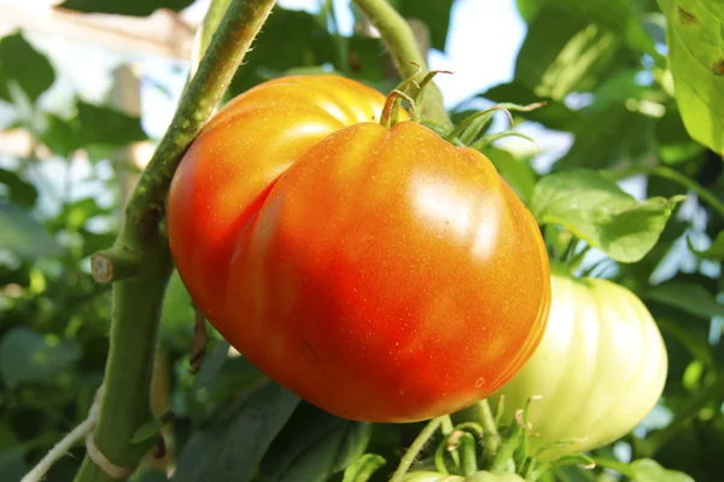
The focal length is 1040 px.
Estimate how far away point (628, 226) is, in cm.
32.3
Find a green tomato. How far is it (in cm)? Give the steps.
Pixel: (589, 369)
Edges: (548, 458), (623, 286)
Size in the image = √((623 − 548)² + (458 − 286)²) = 188 px
Actual size ≈ 5.8 cm
Distance = focal length × actual size ÷ size in the image = 1040 × 5.8 ÷ 188 = 32.1 cm
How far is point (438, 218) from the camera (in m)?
0.25
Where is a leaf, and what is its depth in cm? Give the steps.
Pixel: (601, 213)
Edges: (533, 191), (660, 232)
Size in the image = √((660 − 533)² + (232 − 191)²) = 133 px
Actual size ≈ 4.2 cm
Distance = focal length × actual size ÷ size in the image = 1040 × 4.2 ÷ 133 = 32.8 cm
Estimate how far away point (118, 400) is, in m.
0.32
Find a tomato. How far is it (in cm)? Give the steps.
Pixel: (356, 254)
Edges: (190, 149), (526, 359)
Size in the image = √((526 − 190)² + (359 − 149)²) = 396 px
Actual size ≈ 9.9 cm
Distance = focal length × actual size ÷ size in the image = 1040 × 9.9 ÷ 396 = 26.0 cm
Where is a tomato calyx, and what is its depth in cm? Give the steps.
Pixel: (408, 97)
Edges: (381, 125), (431, 70)
Size in the image = √((431 − 381)² + (125 − 70)²) = 74 px
Actual size ≈ 2.0 cm
Distance = focal length × actual size ÷ size in the image = 1040 × 2.0 ÷ 74 = 28.1 cm
